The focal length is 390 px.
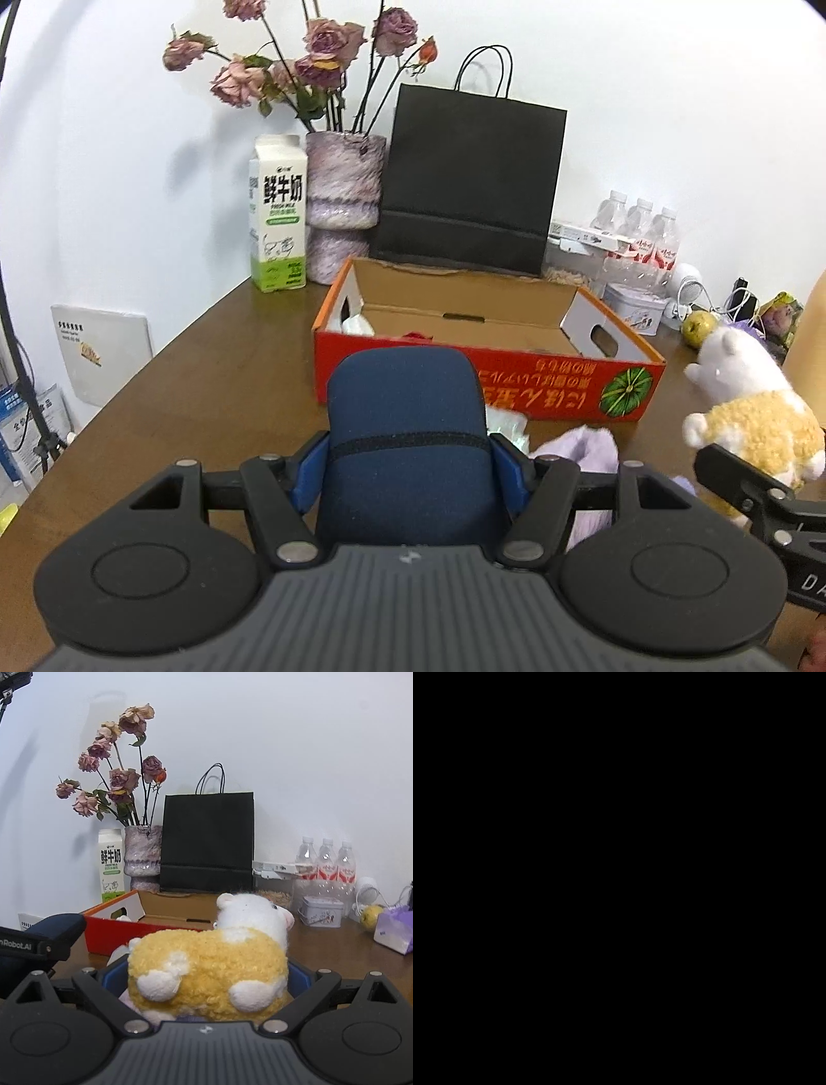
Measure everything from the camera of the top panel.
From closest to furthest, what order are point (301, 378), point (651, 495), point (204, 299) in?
point (651, 495) → point (301, 378) → point (204, 299)

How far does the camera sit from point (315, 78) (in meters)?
0.40

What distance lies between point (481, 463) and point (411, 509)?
0.092 ft

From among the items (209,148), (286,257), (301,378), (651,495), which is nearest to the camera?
(651,495)

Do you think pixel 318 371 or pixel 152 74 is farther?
pixel 152 74

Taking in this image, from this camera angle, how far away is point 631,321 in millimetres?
565

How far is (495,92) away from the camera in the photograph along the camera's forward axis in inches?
21.54

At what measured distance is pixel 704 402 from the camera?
39.4 centimetres

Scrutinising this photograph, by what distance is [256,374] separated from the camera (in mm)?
352

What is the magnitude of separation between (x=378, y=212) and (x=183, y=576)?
566 millimetres

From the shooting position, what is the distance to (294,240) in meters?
0.54

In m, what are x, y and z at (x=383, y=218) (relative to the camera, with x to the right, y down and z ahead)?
(-0.040, -0.188, 0.552)

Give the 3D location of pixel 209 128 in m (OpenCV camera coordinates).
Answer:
(-0.386, -0.412, 0.580)

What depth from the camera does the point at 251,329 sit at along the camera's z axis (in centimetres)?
43.4

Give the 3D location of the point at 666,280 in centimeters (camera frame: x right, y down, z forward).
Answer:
(49.5, -12.4, 61.9)

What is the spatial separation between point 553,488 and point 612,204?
675 millimetres

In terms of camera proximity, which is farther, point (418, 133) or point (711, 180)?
point (711, 180)

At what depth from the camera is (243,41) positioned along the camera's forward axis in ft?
1.64

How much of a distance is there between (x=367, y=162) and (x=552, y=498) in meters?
0.54

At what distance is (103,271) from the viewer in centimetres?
71.0

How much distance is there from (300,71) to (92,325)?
85.6 cm

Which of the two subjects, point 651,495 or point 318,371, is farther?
point 318,371

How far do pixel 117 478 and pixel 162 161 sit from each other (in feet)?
2.25
